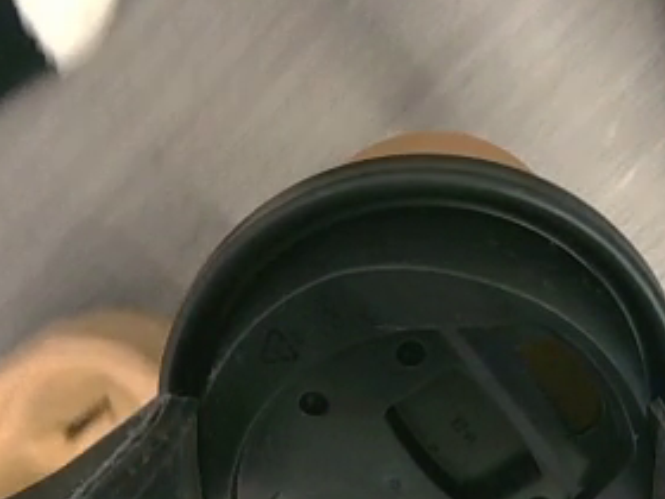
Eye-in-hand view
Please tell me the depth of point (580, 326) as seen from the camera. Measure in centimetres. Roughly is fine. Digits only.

13

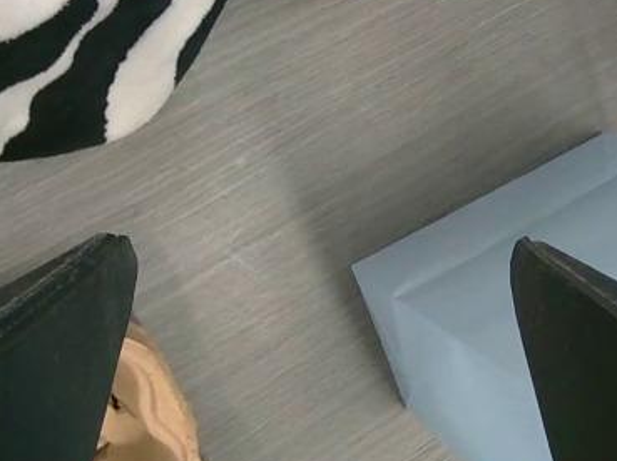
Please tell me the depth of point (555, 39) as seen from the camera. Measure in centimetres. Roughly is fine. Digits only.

42

